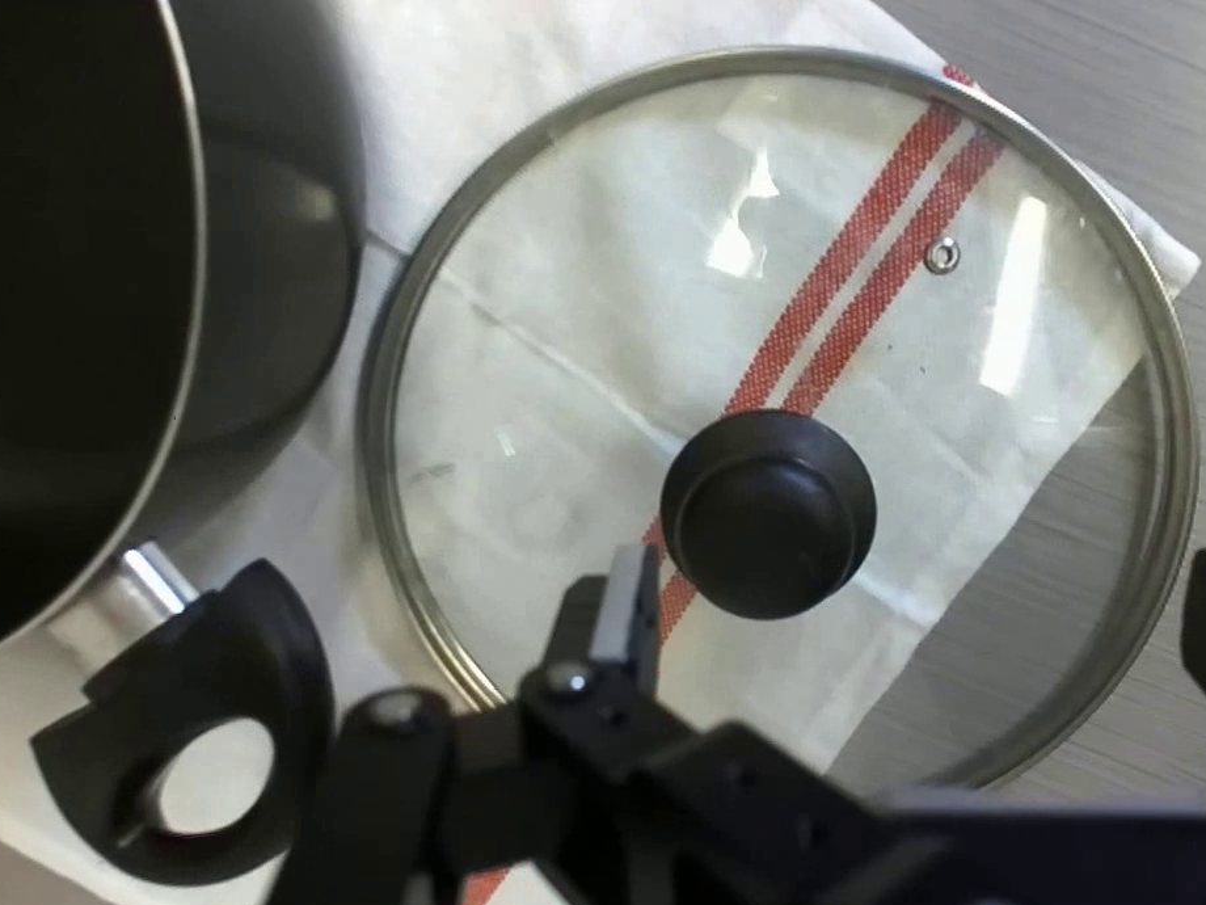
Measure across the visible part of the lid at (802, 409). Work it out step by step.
Real span ≈ 25.2 cm
Edge pixels: (383, 316), (1193, 496)
Span in pixels = √((1193 − 383)² + (496 − 316)²) = 830 px
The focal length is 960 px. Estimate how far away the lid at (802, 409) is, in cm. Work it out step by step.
Depth = focal length × real span ÷ span in pixels = 960 × 25.2 ÷ 830 = 29.1 cm
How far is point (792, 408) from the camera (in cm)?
29.4
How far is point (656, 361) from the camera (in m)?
0.295
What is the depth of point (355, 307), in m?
0.299
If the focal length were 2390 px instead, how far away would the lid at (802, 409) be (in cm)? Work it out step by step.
Depth = focal length × real span ÷ span in pixels = 2390 × 25.2 ÷ 830 = 72.6 cm
